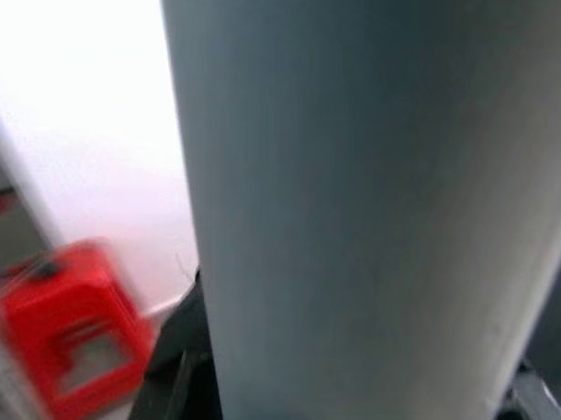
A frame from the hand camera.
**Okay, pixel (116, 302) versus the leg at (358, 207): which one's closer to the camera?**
the leg at (358, 207)

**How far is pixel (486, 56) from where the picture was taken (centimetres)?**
4.2 cm

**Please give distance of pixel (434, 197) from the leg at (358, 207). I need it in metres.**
0.009 m

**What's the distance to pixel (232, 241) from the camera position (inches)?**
2.2 in

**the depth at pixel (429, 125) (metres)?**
0.043 m

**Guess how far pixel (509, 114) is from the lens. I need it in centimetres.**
4.4 cm

